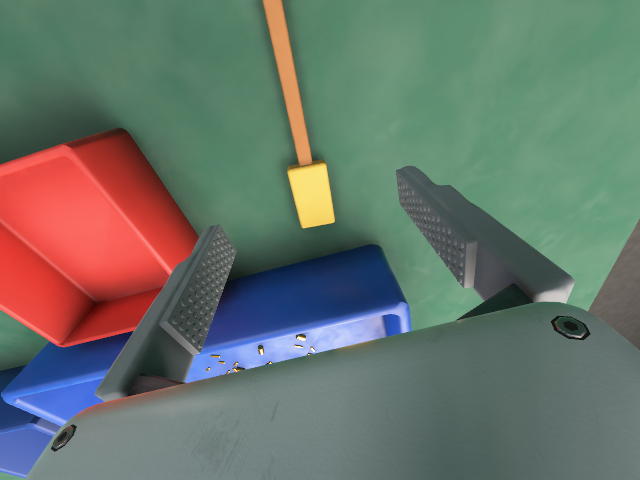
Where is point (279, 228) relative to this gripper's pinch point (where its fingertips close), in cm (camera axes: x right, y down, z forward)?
(-3.6, 0.4, 10.7)

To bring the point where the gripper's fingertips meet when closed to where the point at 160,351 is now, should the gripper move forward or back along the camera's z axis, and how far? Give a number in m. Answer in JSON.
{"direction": "back", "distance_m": 0.059}

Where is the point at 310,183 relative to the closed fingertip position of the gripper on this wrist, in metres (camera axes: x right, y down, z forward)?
(-0.002, -0.034, 0.068)

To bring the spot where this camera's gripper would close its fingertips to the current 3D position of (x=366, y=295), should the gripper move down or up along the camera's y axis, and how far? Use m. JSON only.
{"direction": "down", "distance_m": 0.063}

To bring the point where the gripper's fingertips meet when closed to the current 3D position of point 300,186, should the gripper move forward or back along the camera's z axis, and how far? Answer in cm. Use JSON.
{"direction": "forward", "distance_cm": 6.9}

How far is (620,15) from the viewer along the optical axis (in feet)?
0.57

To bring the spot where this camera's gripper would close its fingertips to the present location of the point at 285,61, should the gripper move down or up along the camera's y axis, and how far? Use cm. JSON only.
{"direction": "up", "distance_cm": 10.7}

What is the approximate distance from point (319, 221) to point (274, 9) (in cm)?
15.3

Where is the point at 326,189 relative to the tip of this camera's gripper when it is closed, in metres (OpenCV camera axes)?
(0.012, -0.029, 0.072)

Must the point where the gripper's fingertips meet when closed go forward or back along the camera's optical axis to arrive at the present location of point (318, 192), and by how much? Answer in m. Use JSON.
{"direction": "forward", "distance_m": 0.073}

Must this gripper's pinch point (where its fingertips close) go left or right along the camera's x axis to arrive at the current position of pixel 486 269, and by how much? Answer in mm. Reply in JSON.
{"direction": "right", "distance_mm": 58}

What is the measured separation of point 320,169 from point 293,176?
2.4 cm

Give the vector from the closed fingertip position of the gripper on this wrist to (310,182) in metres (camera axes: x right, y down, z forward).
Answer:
(-0.002, -0.035, 0.067)

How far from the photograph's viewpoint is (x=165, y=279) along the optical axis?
10.76 inches

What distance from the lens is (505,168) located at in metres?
0.23

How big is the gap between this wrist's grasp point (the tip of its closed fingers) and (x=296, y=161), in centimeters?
9.0

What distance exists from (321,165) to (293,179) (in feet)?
0.09

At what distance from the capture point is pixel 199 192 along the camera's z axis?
0.23 meters

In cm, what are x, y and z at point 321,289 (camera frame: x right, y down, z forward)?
(0.1, 4.7, 23.1)

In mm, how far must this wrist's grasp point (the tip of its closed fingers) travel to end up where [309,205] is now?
81
